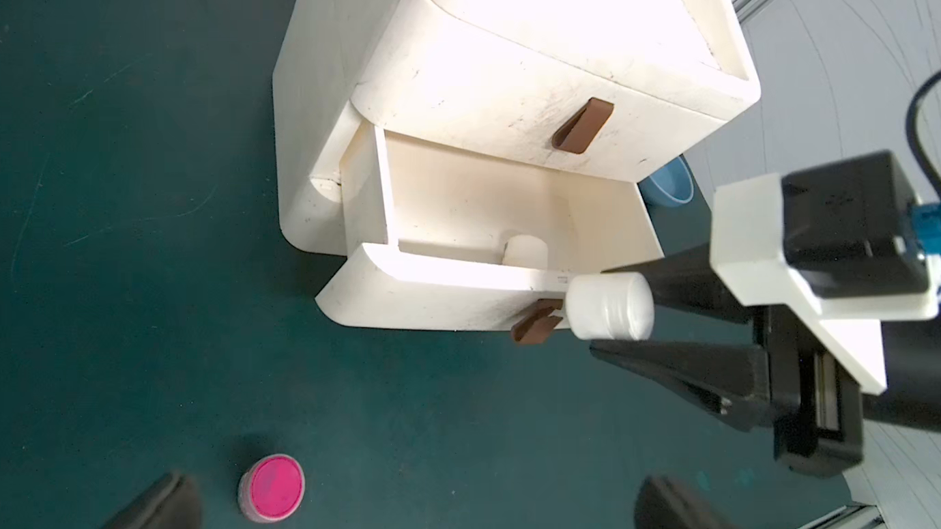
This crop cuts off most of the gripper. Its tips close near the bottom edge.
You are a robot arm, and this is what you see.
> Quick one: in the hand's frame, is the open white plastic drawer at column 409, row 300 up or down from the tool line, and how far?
Down: 1.8 in
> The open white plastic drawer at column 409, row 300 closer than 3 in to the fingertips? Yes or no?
No
